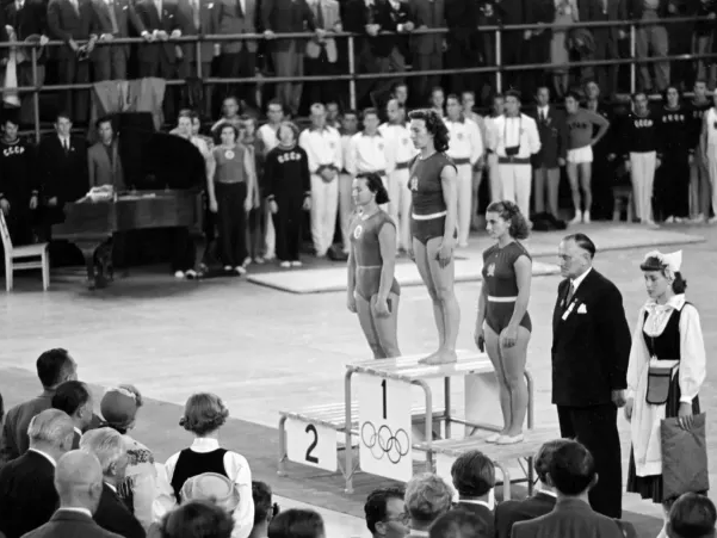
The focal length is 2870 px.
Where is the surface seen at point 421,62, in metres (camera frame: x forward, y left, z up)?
(46.53, -1.03, 3.35)

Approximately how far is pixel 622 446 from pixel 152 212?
16509 millimetres

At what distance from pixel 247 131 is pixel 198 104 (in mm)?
2645

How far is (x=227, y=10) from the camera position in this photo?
43.2m

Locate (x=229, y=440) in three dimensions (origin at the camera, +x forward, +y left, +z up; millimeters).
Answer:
(22395, 1006, -1342)

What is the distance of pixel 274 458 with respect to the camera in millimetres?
21449

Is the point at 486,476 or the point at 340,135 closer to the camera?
the point at 486,476

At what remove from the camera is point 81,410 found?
14.8 metres

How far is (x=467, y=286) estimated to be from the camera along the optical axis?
36710 millimetres

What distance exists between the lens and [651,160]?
46940 millimetres

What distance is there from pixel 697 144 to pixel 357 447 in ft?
90.4

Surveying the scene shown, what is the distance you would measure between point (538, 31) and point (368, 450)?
96.6 ft

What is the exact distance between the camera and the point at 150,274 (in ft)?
133

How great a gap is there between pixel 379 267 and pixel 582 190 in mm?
27941

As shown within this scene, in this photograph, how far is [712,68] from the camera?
169 ft

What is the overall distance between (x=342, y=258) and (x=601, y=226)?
6706 millimetres

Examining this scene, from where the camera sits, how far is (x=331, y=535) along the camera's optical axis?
1783cm

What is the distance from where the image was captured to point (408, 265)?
4010 cm

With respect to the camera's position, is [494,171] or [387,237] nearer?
[387,237]

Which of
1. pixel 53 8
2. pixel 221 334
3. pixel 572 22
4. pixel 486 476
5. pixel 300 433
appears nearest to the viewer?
pixel 486 476

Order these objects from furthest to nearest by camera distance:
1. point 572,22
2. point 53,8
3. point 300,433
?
1. point 572,22
2. point 53,8
3. point 300,433

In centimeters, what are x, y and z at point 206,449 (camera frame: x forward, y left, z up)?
(1386, 73, -87)
